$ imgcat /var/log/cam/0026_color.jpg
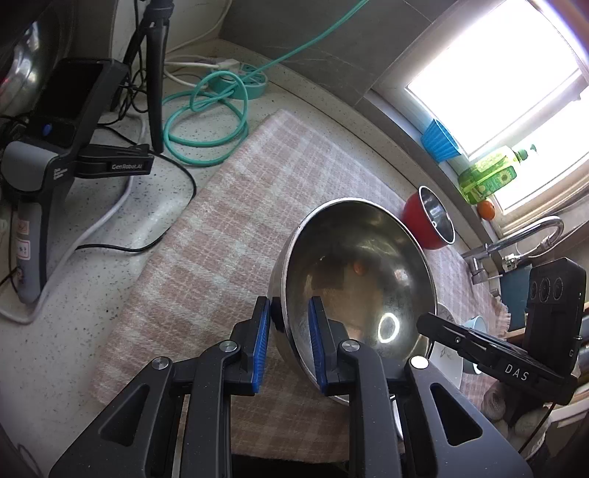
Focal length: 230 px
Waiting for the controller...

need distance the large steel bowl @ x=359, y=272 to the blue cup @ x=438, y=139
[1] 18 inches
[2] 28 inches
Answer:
1
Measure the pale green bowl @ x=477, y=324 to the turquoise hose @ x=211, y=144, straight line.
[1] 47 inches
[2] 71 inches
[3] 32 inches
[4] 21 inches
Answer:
4
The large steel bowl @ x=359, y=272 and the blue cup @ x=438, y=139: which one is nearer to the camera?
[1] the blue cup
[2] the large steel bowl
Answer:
2
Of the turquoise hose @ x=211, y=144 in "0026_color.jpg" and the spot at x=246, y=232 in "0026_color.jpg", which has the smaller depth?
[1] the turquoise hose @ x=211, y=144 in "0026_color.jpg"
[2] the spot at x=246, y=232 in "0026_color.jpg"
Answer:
2
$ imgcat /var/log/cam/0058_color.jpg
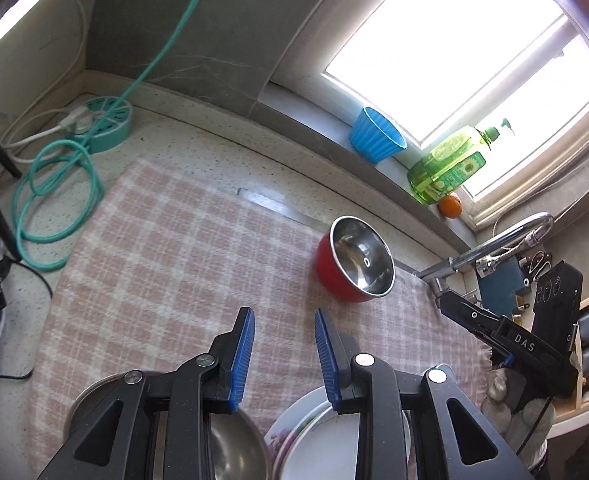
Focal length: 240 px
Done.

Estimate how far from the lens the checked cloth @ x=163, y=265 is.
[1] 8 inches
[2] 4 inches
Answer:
1
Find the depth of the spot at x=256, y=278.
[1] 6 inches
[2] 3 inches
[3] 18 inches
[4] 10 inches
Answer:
4
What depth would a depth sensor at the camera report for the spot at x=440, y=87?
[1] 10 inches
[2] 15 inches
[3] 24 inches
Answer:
2
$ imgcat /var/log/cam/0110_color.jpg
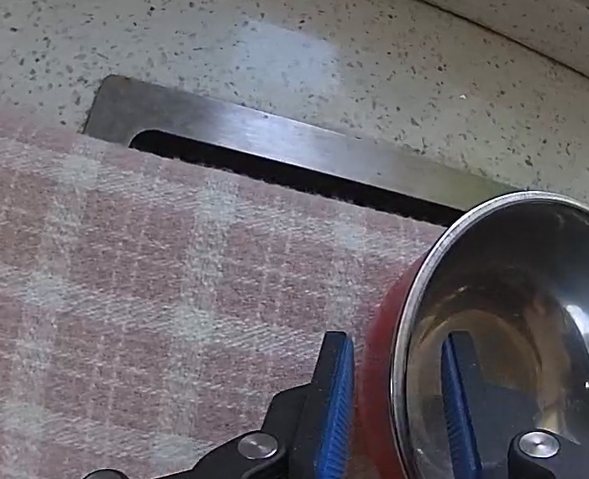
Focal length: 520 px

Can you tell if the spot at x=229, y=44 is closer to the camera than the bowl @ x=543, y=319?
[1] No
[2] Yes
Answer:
1
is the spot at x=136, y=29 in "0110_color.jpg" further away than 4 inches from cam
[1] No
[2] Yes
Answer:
2
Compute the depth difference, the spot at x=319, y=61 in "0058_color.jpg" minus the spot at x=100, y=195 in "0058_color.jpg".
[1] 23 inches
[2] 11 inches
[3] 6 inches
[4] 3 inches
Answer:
3
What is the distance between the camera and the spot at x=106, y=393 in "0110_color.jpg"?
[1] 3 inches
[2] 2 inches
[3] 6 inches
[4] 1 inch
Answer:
3
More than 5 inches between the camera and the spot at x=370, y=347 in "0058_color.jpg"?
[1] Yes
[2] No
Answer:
1
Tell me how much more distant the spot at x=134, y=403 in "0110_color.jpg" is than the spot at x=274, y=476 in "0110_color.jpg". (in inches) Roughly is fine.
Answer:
3 inches
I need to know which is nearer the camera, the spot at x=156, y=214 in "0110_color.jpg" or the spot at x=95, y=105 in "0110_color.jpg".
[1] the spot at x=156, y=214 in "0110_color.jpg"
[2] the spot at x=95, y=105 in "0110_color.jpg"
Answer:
1
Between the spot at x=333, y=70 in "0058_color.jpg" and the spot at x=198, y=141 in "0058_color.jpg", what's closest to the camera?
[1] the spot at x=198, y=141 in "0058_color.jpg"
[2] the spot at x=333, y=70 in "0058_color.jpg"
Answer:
1
